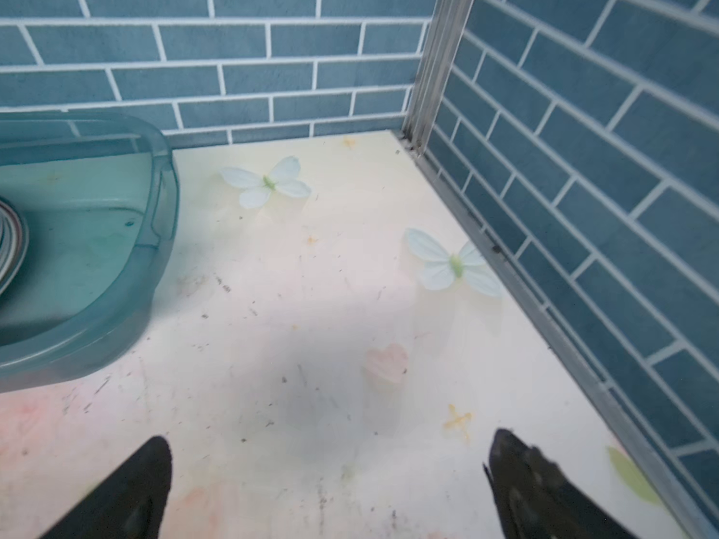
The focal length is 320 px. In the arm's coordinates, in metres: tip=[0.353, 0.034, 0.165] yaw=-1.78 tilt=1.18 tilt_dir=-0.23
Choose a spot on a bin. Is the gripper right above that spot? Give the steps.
Bin: pixel (134, 287)
Spot straight below the gripper: (306, 512)
Error right in the picture ≈ -0.119 m
Error up in the picture ≈ 0.103 m
Picture right, in the arm's axes = (cos(yaw), sin(yaw)) = (cos(-1.78), sin(-1.78)) = (-0.208, -0.978)
Picture up, in the arm's axes = (-sin(yaw), cos(yaw)) = (0.978, -0.208)
Move = error right × picture right + error up × picture up = -0.119 × (-0.208, -0.978) + 0.103 × (0.978, -0.208) = (0.125, 0.095) m
Target = tip + move = (0.353, 0.034) + (0.125, 0.095) = (0.478, 0.129) m
Distance to move = √(0.125² + 0.095²) = 0.157 m
Lined up (within 0.02 m)? 0.157 ≥ 0.02, so no
